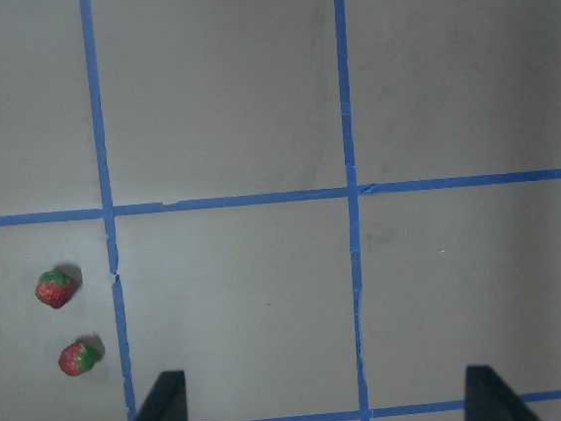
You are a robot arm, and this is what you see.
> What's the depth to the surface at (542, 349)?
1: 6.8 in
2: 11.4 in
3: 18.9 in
3: 18.9 in
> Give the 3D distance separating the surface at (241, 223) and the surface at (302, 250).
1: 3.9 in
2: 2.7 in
2: 2.7 in
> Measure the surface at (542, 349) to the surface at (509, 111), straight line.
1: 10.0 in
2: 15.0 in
1: 10.0 in
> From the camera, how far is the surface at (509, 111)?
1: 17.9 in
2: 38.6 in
1: 17.9 in
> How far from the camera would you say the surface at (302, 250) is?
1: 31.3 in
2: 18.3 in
2: 18.3 in
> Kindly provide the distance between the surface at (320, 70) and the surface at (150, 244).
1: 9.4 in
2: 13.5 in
1: 9.4 in
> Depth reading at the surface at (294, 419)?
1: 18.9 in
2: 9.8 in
1: 18.9 in
